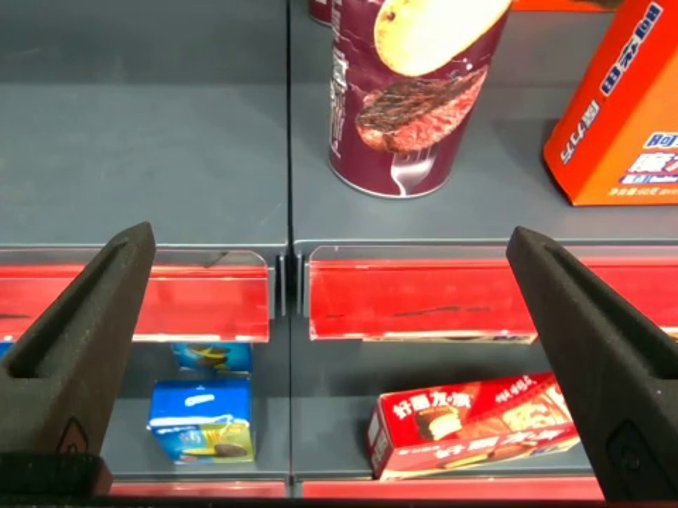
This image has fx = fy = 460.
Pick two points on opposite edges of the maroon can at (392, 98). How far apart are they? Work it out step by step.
Actual size ≈ 6.3 cm
Edges: (332, 98), (476, 98)
Apparent size = 476 - 332 = 144 px
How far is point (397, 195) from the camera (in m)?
0.23
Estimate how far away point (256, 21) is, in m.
0.34
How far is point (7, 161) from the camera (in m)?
0.25
